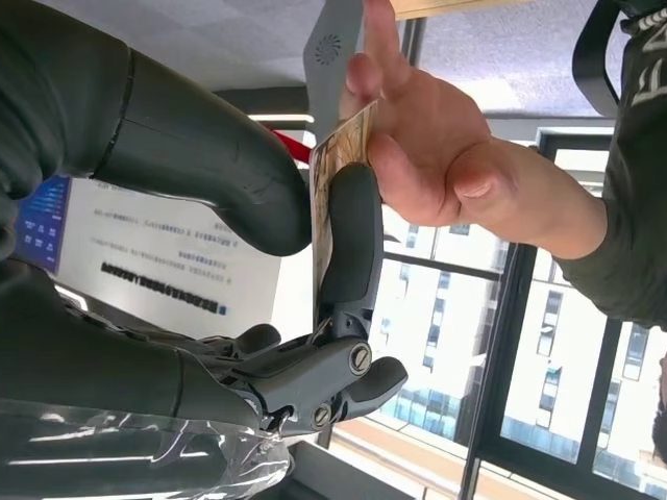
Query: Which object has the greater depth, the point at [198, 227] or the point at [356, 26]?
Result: The farther one is the point at [198, 227].
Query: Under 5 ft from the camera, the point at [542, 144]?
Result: No.
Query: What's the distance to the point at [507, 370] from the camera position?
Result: It's about 9.4 ft away.
